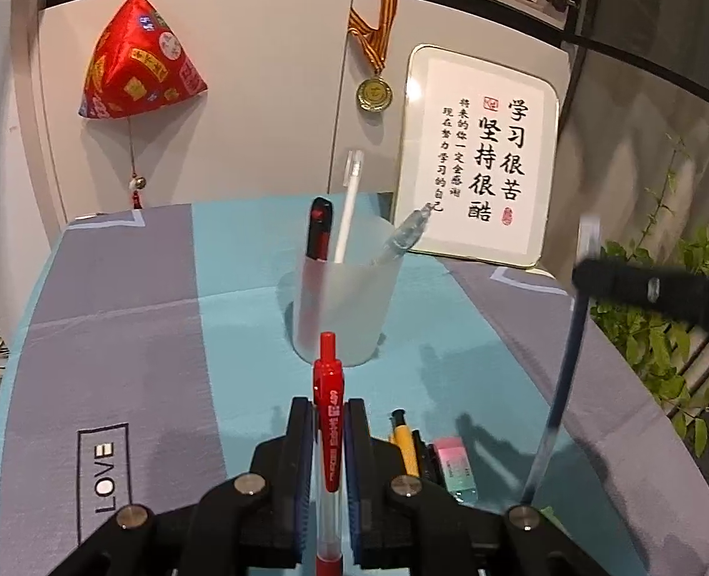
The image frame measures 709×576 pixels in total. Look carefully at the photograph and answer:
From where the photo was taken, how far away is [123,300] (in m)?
0.293

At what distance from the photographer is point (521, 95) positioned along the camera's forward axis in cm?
38.0

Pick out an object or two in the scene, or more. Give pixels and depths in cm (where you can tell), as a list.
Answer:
- white pen [350, 205]: 25.9 cm
- black-and-red pen [318, 231]: 20.7 cm
- tablecloth [131, 306]: 28.9 cm
- clear pen [401, 237]

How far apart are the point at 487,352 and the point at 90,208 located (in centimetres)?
68.1

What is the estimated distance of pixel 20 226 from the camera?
1.552 ft

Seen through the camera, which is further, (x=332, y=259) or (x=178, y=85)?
(x=178, y=85)

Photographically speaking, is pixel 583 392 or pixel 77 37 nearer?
pixel 583 392

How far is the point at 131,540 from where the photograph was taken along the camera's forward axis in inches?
2.05

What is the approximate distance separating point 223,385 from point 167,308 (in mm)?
96

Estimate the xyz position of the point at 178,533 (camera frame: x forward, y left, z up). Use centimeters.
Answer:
(6.0, 3.5, -4.9)

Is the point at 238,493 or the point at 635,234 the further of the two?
the point at 635,234

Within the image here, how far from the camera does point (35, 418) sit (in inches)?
7.37

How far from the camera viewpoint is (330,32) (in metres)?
0.527

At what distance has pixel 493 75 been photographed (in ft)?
1.226

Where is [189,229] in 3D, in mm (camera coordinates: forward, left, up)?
(393, 181, 67)

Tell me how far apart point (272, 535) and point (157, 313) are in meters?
0.273

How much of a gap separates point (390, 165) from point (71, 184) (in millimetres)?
605

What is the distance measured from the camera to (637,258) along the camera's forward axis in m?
0.529
